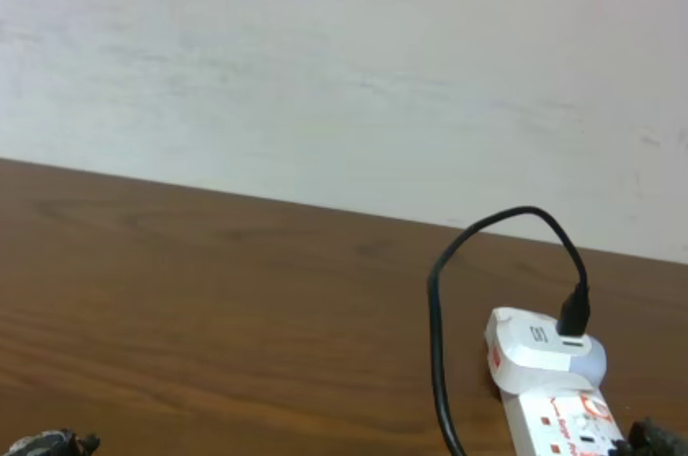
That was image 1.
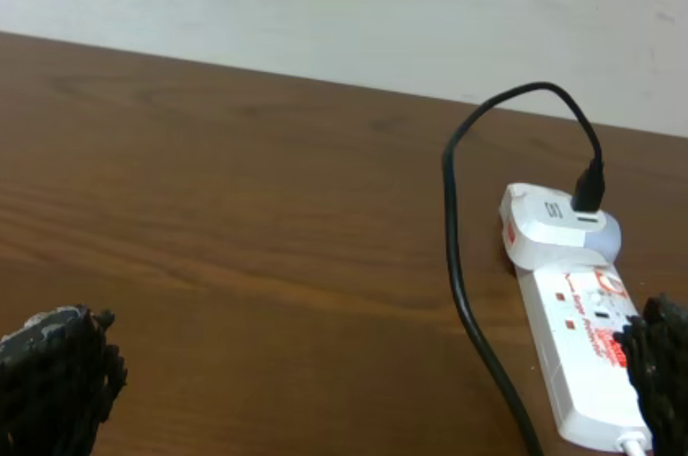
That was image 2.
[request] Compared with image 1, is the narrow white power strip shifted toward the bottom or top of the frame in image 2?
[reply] Top.
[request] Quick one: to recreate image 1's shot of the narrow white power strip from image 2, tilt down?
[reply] No.
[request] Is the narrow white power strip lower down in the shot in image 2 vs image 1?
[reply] No.
